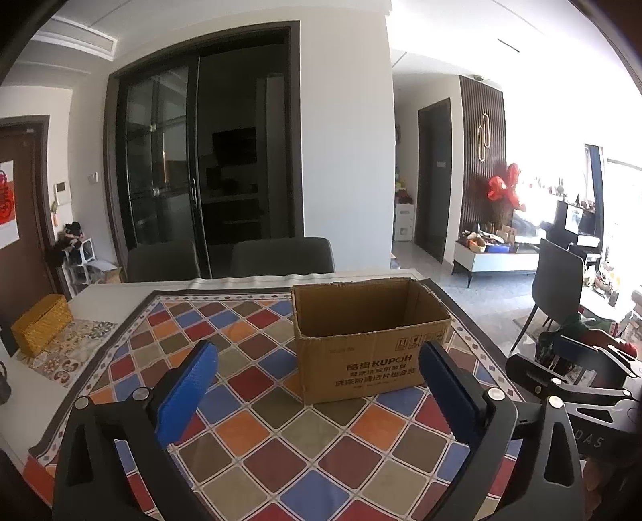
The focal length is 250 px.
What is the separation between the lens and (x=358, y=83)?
1190mm

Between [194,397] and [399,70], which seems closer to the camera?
[194,397]

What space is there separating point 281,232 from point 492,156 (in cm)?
242.3

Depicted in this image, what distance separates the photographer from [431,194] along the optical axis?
126.14 inches

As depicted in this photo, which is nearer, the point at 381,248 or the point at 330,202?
the point at 330,202

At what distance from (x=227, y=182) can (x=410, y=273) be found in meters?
2.436

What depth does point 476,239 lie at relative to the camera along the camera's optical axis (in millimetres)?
2092

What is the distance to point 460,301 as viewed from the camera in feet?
6.539

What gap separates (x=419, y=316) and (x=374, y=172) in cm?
124.6

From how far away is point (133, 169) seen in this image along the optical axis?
1.379 m

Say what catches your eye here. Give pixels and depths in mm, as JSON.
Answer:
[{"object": "cardboard box", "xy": [373, 361], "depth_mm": 330}, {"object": "checked tablecloth", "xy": [257, 441], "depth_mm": 294}]

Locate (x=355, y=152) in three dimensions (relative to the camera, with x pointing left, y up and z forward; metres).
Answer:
(-0.231, 0.741, 1.376)

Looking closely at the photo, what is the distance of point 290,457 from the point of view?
270mm

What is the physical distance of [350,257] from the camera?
165.0 centimetres

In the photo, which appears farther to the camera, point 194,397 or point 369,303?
point 369,303

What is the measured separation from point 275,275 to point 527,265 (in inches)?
116.56

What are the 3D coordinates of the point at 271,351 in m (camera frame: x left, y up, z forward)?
(0.097, -0.164, 0.489)

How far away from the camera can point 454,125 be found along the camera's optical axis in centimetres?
207.8
